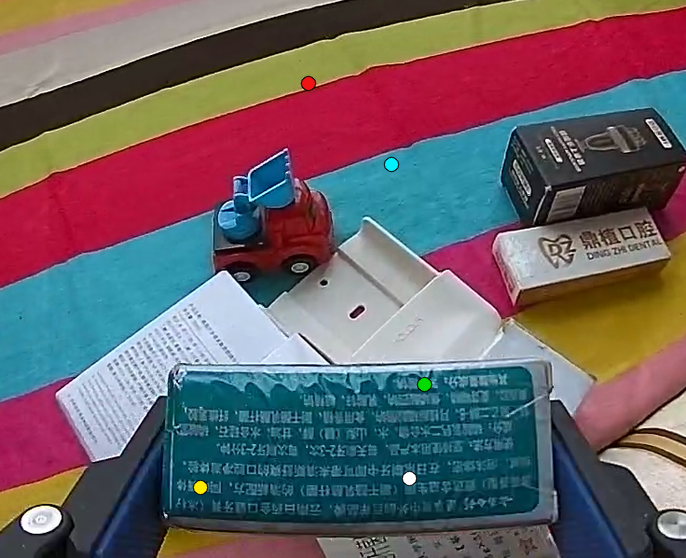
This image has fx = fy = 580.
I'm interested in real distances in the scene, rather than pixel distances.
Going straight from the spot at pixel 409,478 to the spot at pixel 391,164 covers 0.219 metres.
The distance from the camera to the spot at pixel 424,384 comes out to 0.100 metres.
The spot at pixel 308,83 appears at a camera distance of 0.330 metres.
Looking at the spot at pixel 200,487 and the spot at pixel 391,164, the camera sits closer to the spot at pixel 200,487.
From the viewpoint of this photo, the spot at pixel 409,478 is 0.094 metres away.
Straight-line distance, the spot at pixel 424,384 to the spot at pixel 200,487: 0.043 metres.
